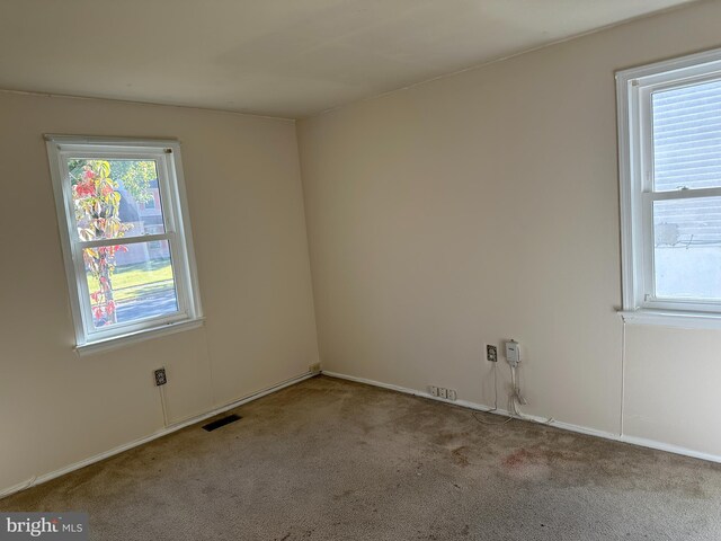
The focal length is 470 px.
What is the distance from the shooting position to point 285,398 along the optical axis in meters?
3.85

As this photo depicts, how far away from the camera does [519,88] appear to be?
285 centimetres

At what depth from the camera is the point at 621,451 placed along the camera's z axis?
8.59 feet

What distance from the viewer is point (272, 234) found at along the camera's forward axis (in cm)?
403

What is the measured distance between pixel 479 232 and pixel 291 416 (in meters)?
1.89

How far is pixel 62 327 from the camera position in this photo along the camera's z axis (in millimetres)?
2912

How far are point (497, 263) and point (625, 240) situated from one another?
766 mm

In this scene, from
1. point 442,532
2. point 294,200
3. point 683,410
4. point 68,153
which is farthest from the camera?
point 294,200

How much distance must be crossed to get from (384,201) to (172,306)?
178 centimetres

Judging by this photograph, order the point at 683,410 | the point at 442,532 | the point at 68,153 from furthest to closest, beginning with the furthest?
the point at 68,153, the point at 683,410, the point at 442,532

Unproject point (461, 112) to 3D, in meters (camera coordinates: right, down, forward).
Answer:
(0.66, -1.04, 3.12)

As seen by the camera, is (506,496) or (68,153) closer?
(506,496)

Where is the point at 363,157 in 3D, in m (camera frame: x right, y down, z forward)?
(0.02, -0.89, 3.73)

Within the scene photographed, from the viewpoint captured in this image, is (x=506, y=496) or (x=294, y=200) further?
(x=294, y=200)

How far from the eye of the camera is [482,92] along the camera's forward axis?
3.01 metres

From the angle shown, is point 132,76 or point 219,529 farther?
point 132,76

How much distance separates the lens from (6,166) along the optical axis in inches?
106

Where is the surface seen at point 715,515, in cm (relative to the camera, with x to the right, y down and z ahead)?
(155, 107, 206)

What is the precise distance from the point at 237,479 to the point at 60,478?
3.67 ft

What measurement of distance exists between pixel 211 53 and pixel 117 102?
1.13 metres

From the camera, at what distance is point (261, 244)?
156 inches

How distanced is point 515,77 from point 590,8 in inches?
26.1

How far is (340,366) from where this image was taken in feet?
14.0
